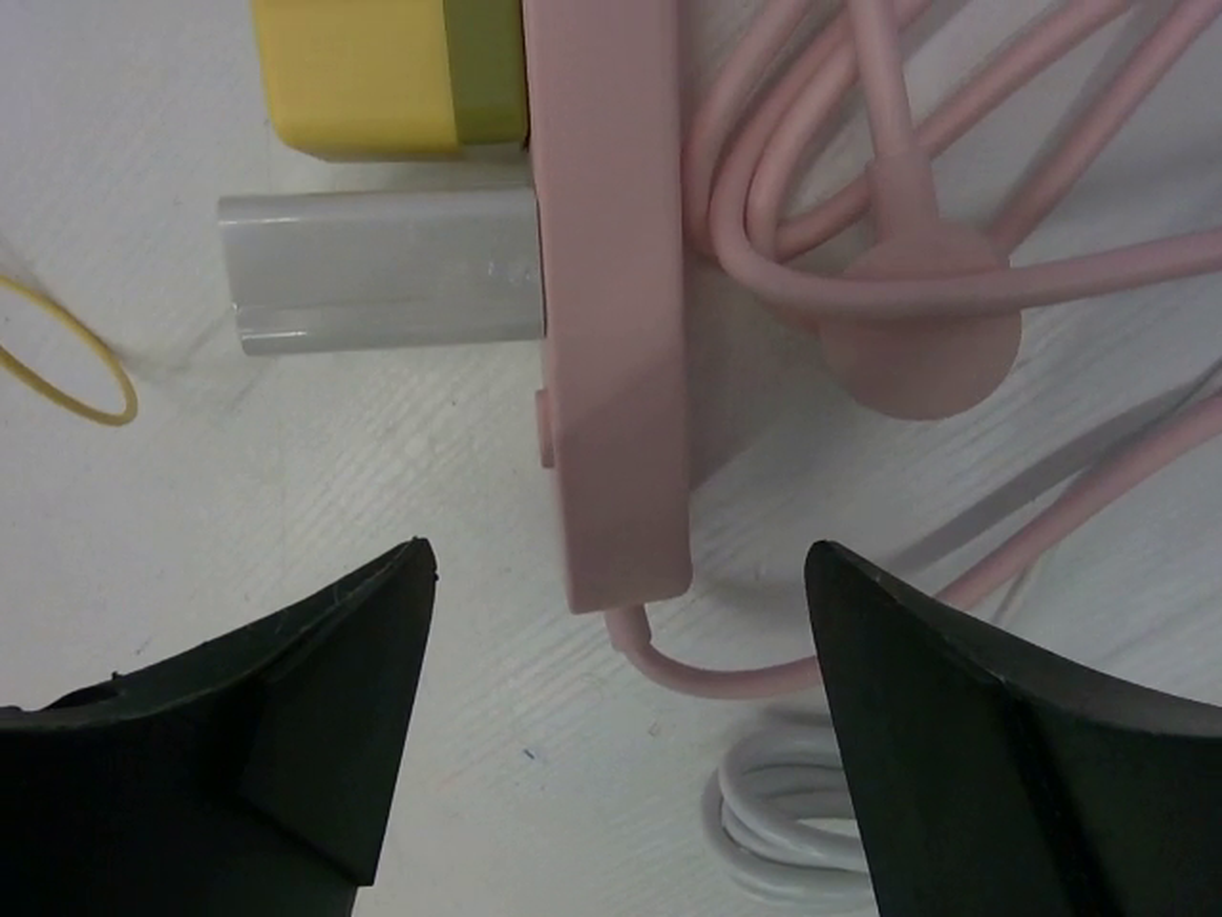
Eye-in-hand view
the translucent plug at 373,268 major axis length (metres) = 0.054
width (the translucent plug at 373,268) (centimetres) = 2.6
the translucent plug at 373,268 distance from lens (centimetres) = 13.0
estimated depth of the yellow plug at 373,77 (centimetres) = 12.5
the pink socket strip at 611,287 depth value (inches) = 5.4
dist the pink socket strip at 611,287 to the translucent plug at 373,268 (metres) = 0.042
